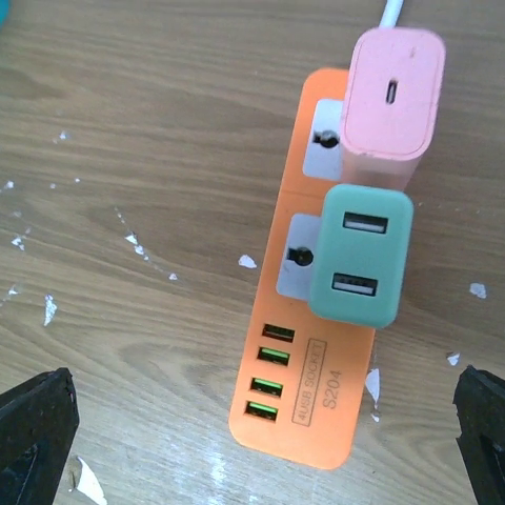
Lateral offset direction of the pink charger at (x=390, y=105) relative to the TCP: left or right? right
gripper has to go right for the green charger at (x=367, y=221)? yep
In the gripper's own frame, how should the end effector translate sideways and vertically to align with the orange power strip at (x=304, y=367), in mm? right: 16 millimeters, down: 38 millimeters
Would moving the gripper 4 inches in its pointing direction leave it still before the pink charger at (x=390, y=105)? nope
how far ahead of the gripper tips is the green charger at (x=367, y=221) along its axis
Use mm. 41 millimeters
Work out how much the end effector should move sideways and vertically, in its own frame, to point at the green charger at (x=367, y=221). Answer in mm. right: 30 millimeters, up: 27 millimeters
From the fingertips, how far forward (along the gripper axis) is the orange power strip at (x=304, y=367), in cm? 5.2 centimeters
